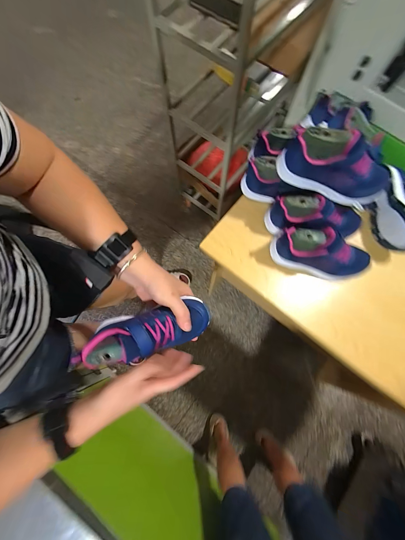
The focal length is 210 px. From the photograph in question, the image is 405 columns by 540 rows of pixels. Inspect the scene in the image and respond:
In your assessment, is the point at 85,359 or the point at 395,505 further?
the point at 395,505

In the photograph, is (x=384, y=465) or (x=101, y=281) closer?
(x=101, y=281)

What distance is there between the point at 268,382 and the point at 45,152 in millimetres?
1213

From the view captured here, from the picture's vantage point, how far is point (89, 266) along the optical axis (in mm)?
321

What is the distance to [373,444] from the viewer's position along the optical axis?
0.948 meters

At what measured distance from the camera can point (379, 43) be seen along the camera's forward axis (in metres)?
0.433

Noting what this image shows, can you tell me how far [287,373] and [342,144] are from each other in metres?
1.063

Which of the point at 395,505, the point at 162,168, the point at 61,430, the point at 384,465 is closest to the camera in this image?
the point at 61,430

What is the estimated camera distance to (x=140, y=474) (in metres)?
0.740

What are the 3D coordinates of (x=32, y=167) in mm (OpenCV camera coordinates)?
(-214, -127, 282)

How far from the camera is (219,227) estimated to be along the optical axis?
520 mm

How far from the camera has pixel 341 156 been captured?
1.194 ft

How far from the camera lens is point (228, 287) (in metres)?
1.237

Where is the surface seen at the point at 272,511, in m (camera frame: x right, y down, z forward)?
(0.320, 1.092, 0.895)

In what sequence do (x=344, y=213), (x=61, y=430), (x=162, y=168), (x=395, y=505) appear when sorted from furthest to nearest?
(x=162, y=168) > (x=395, y=505) > (x=344, y=213) > (x=61, y=430)

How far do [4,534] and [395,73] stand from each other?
122.3cm

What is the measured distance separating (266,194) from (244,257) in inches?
6.49

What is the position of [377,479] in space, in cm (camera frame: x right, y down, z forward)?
(73.9, 88.5, 83.1)

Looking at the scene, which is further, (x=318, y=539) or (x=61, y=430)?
(x=318, y=539)

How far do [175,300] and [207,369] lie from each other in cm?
95.1

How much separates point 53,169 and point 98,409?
0.325m

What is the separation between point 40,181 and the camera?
0.288 m

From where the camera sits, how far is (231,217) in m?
0.525
